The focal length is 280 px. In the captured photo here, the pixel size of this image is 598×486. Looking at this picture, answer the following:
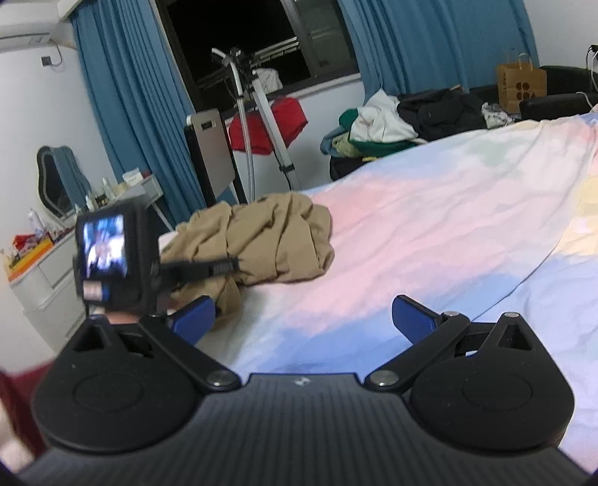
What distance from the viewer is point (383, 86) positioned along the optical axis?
1.342m

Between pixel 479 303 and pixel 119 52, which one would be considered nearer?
pixel 479 303

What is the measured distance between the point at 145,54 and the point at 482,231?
207.7 centimetres

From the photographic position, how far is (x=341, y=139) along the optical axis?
4.504 feet

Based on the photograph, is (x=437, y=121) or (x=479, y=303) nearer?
(x=479, y=303)

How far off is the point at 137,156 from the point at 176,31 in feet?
3.270

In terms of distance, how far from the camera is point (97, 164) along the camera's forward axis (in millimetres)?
1610

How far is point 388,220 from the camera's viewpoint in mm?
386

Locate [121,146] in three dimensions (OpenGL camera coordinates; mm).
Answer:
(-1375, 664, -1686)

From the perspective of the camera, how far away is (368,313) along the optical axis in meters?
0.261

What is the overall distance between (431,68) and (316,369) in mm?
1645

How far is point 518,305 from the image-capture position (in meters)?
0.191

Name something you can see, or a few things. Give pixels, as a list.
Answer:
- paper bag (521,86)

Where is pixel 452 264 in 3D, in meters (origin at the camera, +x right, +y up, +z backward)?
(0.161, -0.032, -0.271)

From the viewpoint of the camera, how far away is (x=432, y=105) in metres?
0.995

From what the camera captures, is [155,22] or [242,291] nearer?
[242,291]

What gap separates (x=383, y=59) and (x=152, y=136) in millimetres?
1563

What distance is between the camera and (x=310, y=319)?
0.281 m
